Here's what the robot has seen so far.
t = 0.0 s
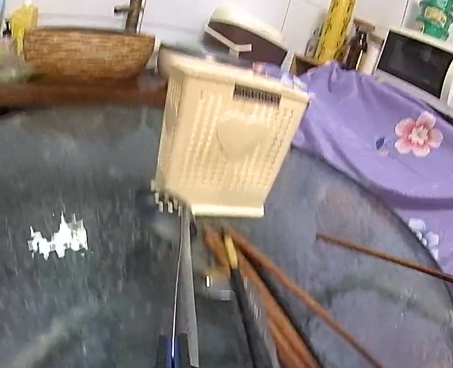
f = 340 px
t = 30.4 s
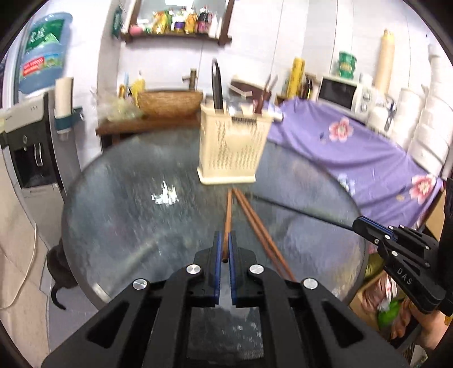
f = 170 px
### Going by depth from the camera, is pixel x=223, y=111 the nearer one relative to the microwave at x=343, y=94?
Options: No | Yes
Yes

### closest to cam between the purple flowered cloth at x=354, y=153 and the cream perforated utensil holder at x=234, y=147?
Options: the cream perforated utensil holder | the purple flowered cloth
the cream perforated utensil holder

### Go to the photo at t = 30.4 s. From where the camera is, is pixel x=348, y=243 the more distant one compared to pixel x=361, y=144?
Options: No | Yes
No

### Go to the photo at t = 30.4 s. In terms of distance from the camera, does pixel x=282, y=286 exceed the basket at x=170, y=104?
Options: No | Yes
No

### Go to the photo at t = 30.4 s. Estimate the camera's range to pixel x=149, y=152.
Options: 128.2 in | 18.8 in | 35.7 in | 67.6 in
18.8 in

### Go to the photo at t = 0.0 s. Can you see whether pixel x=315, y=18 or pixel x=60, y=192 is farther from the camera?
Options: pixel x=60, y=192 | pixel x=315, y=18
pixel x=315, y=18

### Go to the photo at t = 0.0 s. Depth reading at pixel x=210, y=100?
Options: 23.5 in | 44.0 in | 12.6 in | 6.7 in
12.6 in

